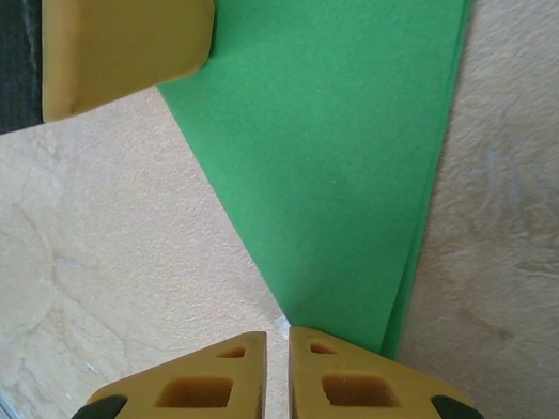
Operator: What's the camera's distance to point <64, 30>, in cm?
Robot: 6.0 cm
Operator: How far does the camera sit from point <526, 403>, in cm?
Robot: 7.5 cm
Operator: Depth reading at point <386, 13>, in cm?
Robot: 6.8 cm
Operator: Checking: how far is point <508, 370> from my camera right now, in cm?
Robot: 7.5 cm
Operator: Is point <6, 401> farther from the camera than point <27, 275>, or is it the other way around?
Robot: point <6, 401>
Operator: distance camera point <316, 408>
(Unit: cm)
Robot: 6.2 cm
